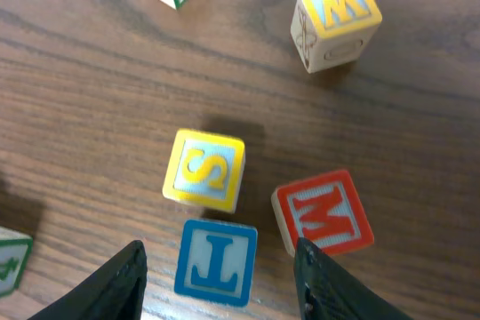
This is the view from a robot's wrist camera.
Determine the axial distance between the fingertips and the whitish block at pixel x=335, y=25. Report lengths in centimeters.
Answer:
The whitish block at pixel x=335, y=25: 7.1 cm.
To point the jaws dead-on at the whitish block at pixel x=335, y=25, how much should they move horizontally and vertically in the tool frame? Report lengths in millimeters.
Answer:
Go 54 mm to the right and 72 mm up.
